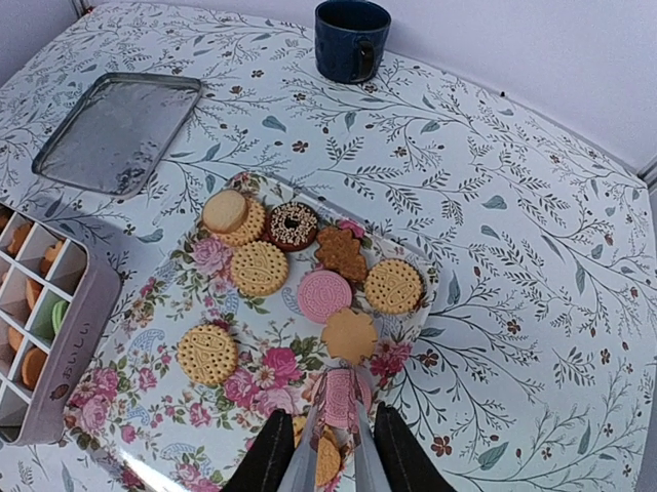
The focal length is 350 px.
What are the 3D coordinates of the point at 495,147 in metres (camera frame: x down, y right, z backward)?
(-0.118, 0.202, -0.383)

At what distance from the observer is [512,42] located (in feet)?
1.25

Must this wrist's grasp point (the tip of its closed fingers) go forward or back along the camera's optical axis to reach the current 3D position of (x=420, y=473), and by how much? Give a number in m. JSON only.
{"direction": "back", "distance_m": 0.034}

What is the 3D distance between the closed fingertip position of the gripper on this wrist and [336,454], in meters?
0.16

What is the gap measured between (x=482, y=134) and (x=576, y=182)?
144 millimetres

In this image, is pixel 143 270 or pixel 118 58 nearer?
pixel 143 270

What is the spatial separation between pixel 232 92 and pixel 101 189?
0.19 meters

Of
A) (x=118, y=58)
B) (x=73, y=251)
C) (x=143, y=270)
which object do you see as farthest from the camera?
(x=118, y=58)

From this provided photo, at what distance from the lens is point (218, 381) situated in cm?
24.0

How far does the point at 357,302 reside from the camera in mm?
285

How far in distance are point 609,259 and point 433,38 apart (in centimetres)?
38.1

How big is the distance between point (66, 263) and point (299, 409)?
0.755 ft

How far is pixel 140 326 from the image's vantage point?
26.2 centimetres

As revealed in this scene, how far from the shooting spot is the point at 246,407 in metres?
0.24

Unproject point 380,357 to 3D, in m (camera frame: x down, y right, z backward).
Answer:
(0.090, 0.040, -0.267)

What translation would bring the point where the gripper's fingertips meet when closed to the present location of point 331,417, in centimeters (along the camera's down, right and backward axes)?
(7.7, 0.0, -14.5)

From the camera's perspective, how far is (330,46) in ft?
1.18

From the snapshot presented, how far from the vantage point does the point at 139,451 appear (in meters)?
0.22

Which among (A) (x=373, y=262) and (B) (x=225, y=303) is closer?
(B) (x=225, y=303)

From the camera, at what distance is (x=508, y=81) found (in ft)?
1.44

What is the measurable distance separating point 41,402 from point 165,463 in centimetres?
10.9

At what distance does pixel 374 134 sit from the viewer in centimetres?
37.3

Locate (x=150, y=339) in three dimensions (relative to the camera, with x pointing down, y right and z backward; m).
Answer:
(0.080, -0.149, -0.258)

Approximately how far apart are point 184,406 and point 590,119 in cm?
63.5

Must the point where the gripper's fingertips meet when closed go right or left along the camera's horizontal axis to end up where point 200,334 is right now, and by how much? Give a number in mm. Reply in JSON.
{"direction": "left", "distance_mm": 101}

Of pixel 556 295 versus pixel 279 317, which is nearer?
pixel 279 317

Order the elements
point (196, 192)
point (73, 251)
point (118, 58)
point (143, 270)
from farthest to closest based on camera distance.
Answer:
point (118, 58), point (196, 192), point (143, 270), point (73, 251)
